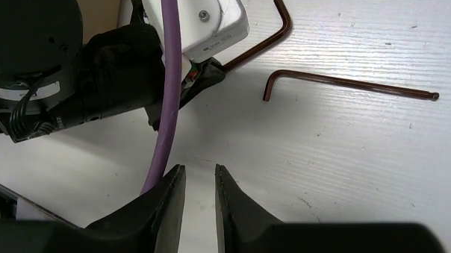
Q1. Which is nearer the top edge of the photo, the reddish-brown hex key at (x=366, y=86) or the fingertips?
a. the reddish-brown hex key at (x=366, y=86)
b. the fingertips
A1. a

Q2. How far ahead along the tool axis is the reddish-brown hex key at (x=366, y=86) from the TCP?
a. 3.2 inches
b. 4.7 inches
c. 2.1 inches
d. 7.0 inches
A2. b

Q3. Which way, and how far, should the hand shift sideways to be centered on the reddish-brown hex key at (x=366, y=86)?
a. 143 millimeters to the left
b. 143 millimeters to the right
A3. b

